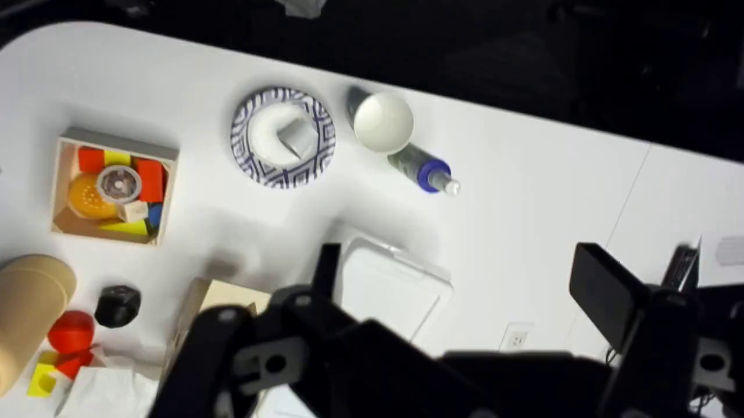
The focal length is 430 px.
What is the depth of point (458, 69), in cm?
145.8
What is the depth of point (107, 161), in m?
0.574
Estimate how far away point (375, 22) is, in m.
1.318
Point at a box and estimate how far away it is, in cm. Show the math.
Location: (68, 224)
Edges: (105, 239), (119, 137)
Size in pixels = √((119 − 105)² + (239 − 137)²) = 103 px
Actual size ≈ 14.3 cm
Distance from the camera = focal length × actual size ÷ size in pixels = 430 × 14.3 ÷ 103 = 59.7 cm
